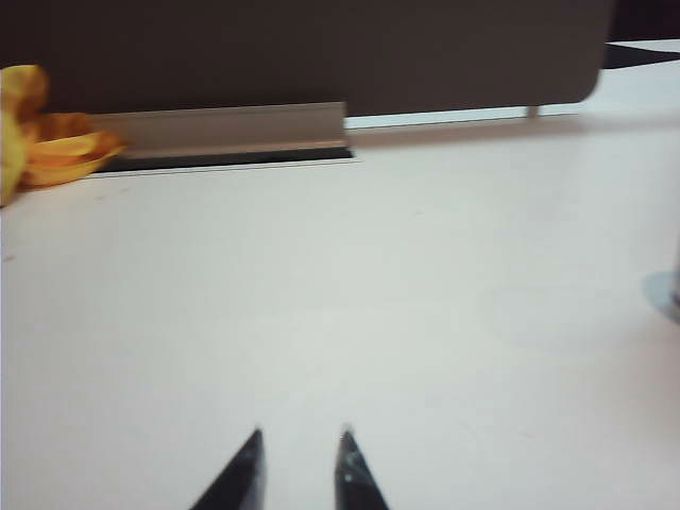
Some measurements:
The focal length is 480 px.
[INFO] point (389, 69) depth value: 73.2 cm.
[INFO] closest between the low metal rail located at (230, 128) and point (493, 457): Point (493, 457).
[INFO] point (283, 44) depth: 69.3 cm.
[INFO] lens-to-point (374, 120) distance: 80.2 cm.
